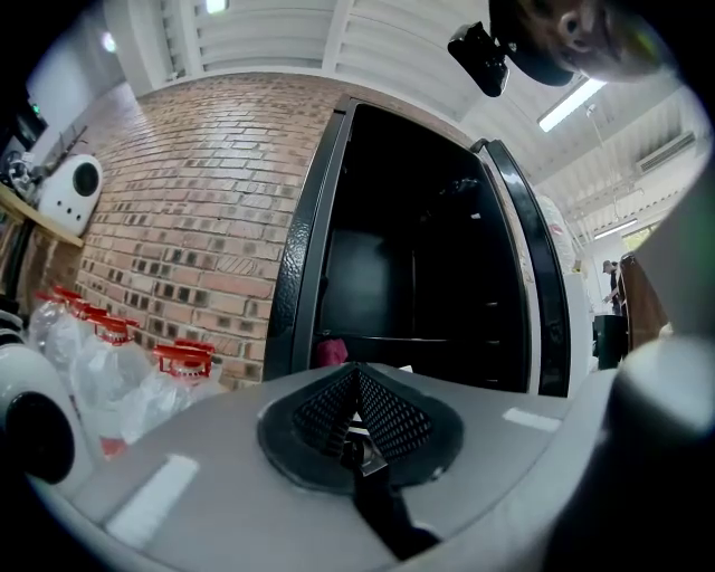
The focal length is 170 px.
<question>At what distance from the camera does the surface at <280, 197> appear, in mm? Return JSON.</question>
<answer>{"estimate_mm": 534}</answer>
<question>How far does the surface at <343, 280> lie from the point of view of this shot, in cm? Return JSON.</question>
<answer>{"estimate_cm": 46.3}</answer>
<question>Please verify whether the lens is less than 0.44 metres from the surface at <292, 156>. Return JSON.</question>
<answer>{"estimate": false}</answer>
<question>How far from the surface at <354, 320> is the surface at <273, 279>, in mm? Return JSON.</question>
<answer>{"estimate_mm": 267}</answer>
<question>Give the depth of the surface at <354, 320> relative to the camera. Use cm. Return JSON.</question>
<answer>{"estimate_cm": 44.4}</answer>
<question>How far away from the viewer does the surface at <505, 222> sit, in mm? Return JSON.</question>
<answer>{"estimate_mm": 253}</answer>
